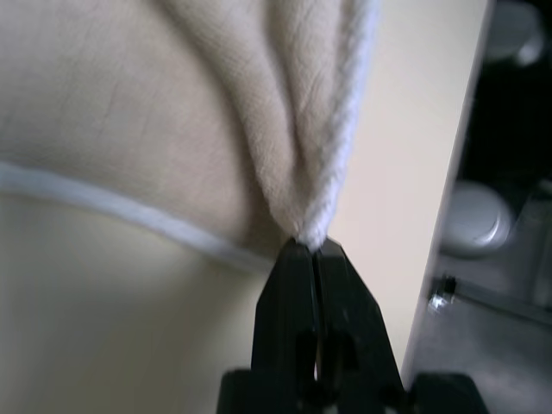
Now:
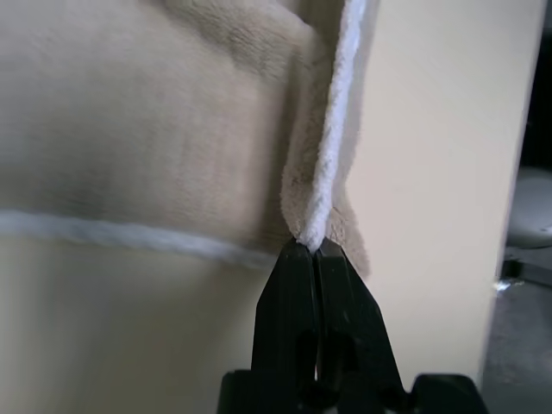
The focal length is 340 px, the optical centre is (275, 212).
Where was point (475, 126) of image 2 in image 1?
[415, 118]
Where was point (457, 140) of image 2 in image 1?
[397, 129]
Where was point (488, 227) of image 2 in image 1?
[421, 217]
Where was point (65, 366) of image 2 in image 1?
out of view
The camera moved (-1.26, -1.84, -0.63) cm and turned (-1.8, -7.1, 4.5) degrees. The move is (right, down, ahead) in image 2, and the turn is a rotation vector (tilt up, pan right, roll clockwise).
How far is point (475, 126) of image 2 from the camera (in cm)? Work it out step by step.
Match in image 1: (415, 118)
Lens distortion: small
Corrected for the turn = (415, 118) rotated by (1.8, 7.1, -4.5) degrees = (460, 87)
Shift in y = 87 - 126 = -39 px
Pixels from centre = 87 - 212 = -125 px
Depth = (focal length * move down - pixels from centre * move ahead) / shift = (340 * (-1.84) - (-125) * (-0.63)) / (-39) = (-625.6 - 78.75) / (-39) = -704.35 / (-39) = 18.1 cm
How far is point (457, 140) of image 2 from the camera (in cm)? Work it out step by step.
Match in image 1: (397, 129)
Lens distortion: small
Corrected for the turn = (397, 129) rotated by (1.8, 7.1, -4.5) degrees = (440, 101)
Shift in y = 101 - 140 = -39 px
Pixels from centre = 101 - 212 = -111 px
Depth = (focal length * move down - pixels from centre * move ahead) / shift = (340 * (-1.84) - (-111) * (-0.63)) / (-39) = (-625.6 - 69.93) / (-39) = -695.53 / (-39) = 17.8 cm
